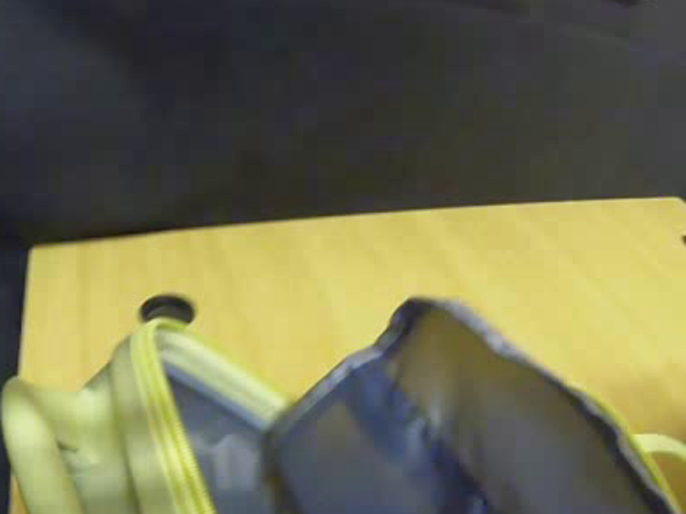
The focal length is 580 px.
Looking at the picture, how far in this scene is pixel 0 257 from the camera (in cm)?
45.8

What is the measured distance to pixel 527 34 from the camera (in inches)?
23.25

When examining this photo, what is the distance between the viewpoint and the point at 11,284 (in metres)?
0.470

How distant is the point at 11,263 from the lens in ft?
1.537
